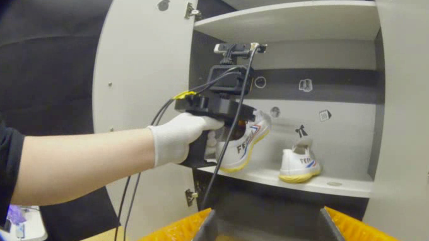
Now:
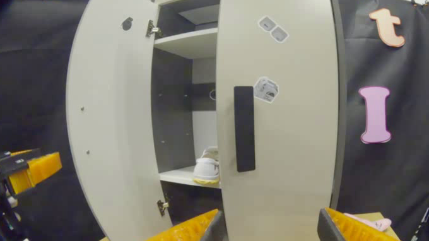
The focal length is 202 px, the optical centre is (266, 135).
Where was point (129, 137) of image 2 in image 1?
[161, 118]
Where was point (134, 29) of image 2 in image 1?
[172, 10]
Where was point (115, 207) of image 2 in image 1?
[134, 190]
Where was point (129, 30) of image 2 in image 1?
[166, 11]
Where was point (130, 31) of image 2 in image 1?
[167, 12]
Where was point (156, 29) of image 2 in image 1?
[195, 11]
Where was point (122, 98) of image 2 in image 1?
[155, 77]
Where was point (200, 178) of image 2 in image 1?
[234, 168]
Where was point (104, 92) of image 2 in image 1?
[135, 70]
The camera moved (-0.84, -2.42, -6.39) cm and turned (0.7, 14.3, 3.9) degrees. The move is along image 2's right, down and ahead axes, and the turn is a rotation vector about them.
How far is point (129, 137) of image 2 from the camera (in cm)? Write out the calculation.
Same point in image 1: (161, 118)
Lens distortion: too large to triangulate
Depth ≈ 41.5 cm
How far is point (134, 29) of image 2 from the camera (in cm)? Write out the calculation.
Same point in image 1: (172, 10)
Lens distortion: too large to triangulate
Depth ≈ 37.3 cm
